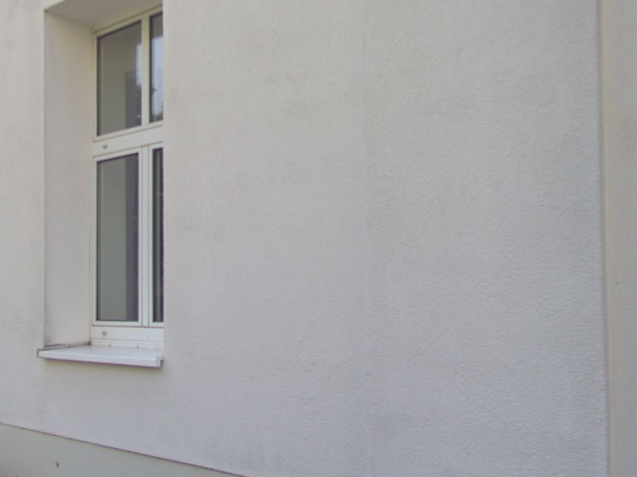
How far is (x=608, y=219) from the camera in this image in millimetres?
2394

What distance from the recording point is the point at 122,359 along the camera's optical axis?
430 centimetres

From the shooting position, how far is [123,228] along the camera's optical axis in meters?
4.89

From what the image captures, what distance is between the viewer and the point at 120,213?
4.93 m

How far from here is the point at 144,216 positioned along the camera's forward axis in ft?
13.9

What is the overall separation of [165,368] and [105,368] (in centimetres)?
66

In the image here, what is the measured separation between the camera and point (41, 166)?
4277 mm

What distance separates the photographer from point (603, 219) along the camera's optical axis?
2.41 m

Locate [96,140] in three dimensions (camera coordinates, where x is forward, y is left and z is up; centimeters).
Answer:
(457, 155, 67)

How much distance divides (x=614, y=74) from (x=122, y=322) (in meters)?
3.58

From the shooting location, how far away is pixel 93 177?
4.59 meters

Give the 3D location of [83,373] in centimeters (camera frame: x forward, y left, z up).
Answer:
(440, 162, -90)

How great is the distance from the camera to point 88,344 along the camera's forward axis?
4491mm

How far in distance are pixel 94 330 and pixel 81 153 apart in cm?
121

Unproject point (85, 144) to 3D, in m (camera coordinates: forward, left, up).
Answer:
(4.57, 1.63, 0.64)

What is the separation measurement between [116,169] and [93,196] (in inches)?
11.6

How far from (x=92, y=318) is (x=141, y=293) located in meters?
0.56
